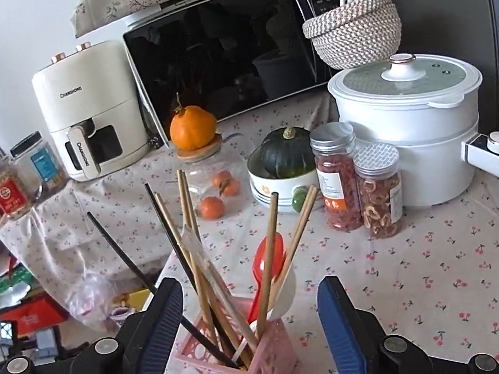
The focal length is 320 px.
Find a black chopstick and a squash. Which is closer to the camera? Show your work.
Black chopstick: at (202, 340), depth ≈ 26.4 cm
Squash: at (193, 124), depth ≈ 49.3 cm
Comparison: 26.4 < 49.3
Closer to the camera: black chopstick
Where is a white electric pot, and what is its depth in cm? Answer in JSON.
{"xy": [417, 104], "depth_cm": 32.0}
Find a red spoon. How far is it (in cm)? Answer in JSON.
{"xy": [279, 239], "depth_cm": 24.8}
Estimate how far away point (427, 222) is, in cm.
40.5
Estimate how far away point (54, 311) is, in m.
0.879
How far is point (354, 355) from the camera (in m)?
0.074
